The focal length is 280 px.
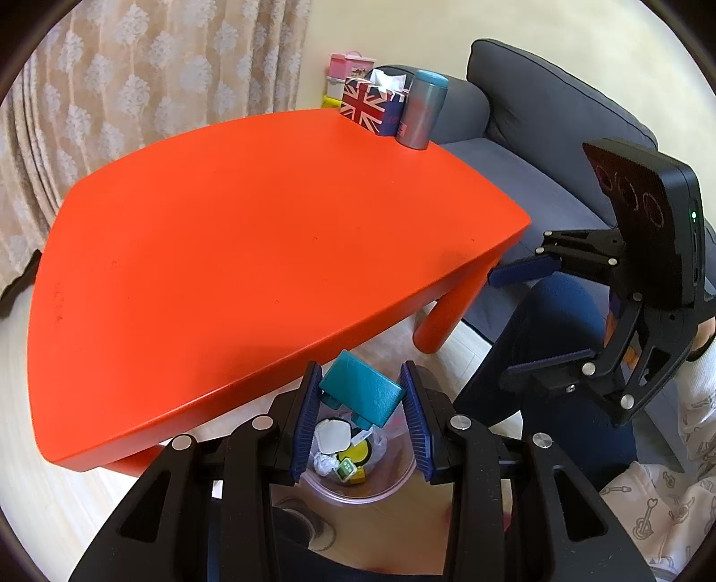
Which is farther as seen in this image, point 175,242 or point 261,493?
point 175,242

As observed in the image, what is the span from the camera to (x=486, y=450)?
6.3 cm

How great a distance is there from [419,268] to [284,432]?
0.222 meters

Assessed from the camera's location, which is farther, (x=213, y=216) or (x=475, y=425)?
(x=213, y=216)

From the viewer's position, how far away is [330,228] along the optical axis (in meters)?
0.279

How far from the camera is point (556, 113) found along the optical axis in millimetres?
587

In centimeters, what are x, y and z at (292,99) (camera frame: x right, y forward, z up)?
(-35.7, 109.9, 105.1)

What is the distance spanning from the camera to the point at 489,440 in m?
0.067

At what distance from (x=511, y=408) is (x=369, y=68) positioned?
66.45 inches

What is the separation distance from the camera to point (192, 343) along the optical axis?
7.01 inches

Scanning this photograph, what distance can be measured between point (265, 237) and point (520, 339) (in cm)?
34.5

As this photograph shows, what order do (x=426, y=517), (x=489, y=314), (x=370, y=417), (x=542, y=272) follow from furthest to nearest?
1. (x=489, y=314)
2. (x=426, y=517)
3. (x=542, y=272)
4. (x=370, y=417)

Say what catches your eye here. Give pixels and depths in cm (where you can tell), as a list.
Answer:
- red table [251,251]: 24.0 cm
- clear round trash bin [394,486]
- teal toy block [360,388]: 10.6 cm
- grey sofa [551,117]: 60.9 cm
- Union Jack tissue box [374,105]: 43.9 cm
- grey can [423,110]: 39.9 cm

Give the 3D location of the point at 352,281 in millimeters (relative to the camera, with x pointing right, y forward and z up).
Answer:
(-8, 241, 19)

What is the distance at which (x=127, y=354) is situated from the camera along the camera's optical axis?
157 millimetres

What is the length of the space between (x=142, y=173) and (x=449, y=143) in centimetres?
74.9

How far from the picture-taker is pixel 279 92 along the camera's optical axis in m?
1.035

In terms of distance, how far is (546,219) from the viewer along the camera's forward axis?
518mm
